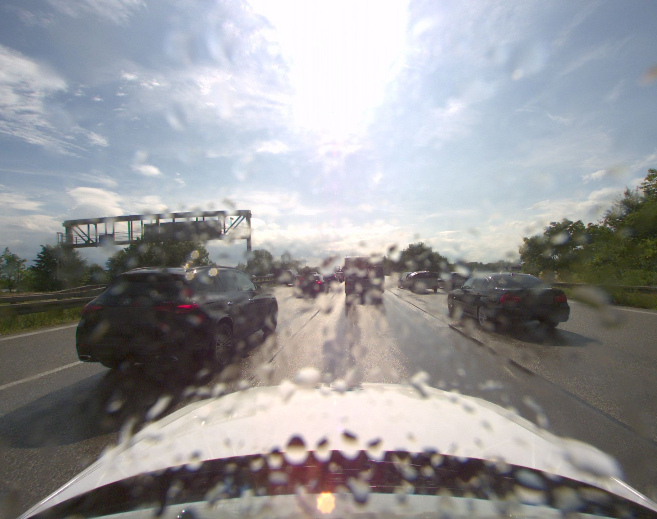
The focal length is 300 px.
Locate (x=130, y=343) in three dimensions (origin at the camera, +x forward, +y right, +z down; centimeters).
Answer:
(371, -245, 104)

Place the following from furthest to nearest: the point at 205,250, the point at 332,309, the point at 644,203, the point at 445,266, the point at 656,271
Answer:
1. the point at 445,266
2. the point at 205,250
3. the point at 644,203
4. the point at 656,271
5. the point at 332,309

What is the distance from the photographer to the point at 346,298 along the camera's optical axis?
688 inches

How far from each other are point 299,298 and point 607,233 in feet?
79.1

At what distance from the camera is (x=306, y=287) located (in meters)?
18.3

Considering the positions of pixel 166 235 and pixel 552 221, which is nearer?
pixel 552 221

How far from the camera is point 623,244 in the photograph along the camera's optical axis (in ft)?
57.9

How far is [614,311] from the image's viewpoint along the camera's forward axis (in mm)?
10231

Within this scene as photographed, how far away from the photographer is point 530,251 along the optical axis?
31035mm

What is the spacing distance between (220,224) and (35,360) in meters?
26.6

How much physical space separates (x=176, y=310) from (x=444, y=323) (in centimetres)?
718

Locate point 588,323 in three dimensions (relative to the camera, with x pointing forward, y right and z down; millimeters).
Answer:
(8023, 7135, 1731)

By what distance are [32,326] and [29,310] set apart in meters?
0.49

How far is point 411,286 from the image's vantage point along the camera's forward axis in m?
23.1

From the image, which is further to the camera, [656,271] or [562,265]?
[562,265]

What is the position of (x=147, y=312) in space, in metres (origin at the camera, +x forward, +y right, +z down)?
(3.74, -2.26, 0.66)

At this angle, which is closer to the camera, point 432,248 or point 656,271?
point 656,271

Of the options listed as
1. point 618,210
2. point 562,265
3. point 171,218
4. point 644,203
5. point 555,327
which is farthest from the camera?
point 171,218

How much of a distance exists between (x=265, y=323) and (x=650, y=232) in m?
21.8

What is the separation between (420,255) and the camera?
74684mm

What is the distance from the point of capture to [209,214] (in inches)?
1227

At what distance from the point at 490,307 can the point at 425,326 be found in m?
1.67

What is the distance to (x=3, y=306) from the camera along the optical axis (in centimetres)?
911
